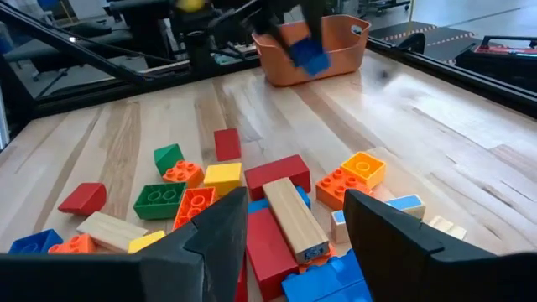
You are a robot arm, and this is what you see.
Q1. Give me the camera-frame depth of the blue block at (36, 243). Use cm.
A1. 24.4 centimetres

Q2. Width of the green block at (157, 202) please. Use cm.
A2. 4.6 centimetres

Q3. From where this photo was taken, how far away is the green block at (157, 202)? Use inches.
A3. 10.6 inches

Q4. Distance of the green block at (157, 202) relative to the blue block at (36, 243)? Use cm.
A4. 10.8 centimetres

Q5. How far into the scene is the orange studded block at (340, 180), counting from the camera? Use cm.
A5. 26.1 centimetres

